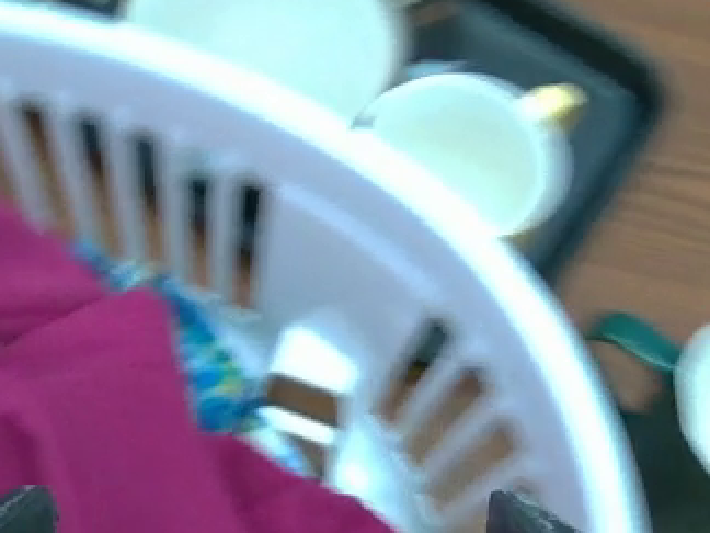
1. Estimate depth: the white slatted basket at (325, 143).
~284 mm
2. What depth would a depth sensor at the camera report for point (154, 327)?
~297 mm
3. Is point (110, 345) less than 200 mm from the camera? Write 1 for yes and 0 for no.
0
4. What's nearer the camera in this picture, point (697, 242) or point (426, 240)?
Point (426, 240)
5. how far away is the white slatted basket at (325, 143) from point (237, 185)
~51 mm
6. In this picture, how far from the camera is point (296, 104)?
~290 mm
